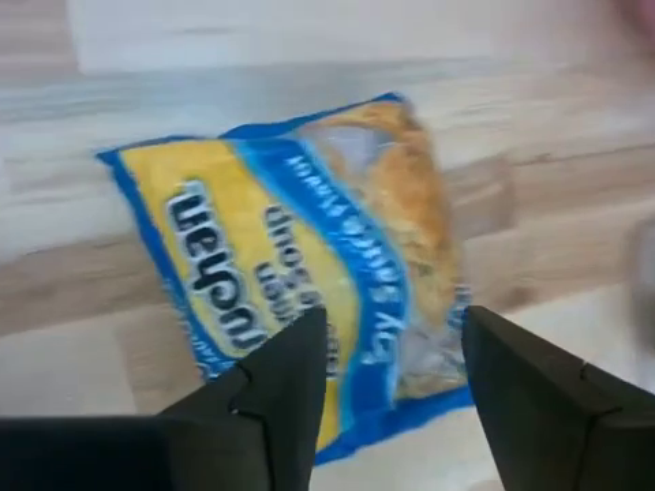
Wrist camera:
1. Find the real distance, not the image one, between the surface at column 219, row 338 and the surface at column 374, row 295. I need it in centimeters. Write numbers in words.
five centimetres
2. Tell me how far into the scene the surface at column 419, row 356 sits, measured from the camera. I need it in centimeters. Write numbers in words.
sixteen centimetres
3. Is the surface at column 471, row 278 nearer to the camera than the surface at column 104, row 379, or the other way round?
the surface at column 104, row 379
4. What's the range from the camera to the surface at column 219, row 338? I need it in centimeters. Write numbers in words.
fifteen centimetres
5. Can you estimate how far the surface at column 344, row 201 is from the surface at column 471, row 278? I need it in centimeters. Write numbers in words.
ten centimetres
6. i need the depth for the surface at column 344, row 201
I need it in centimeters. Write numbers in words.
fifteen centimetres
7. Can you estimate how far the surface at column 104, row 379 is from the surface at column 414, row 397? I need it in centimeters. Write numbers in words.
twelve centimetres
